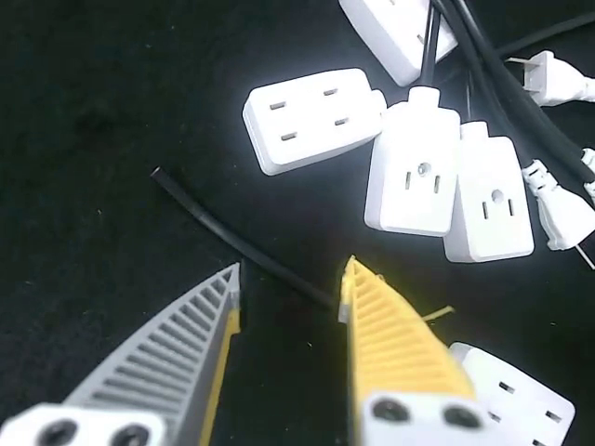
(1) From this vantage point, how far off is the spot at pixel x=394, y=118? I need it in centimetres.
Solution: The z-distance from the camera to the spot at pixel x=394, y=118 is 15.9 cm.
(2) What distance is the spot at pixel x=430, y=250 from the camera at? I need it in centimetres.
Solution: The distance between the lens and the spot at pixel x=430, y=250 is 17.9 cm.
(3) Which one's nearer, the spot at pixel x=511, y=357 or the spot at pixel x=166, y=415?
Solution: Of the two, the spot at pixel x=511, y=357 and the spot at pixel x=166, y=415, the one nearest the camera is the spot at pixel x=166, y=415.
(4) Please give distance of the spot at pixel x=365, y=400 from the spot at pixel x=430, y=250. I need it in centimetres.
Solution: The spot at pixel x=365, y=400 and the spot at pixel x=430, y=250 are 11.8 cm apart.
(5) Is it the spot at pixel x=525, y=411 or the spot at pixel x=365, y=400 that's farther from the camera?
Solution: Looking at the spot at pixel x=525, y=411 and the spot at pixel x=365, y=400, the one further back is the spot at pixel x=525, y=411.
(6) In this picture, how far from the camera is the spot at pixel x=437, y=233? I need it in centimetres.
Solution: Looking through the camera, the spot at pixel x=437, y=233 is about 16.1 cm away.
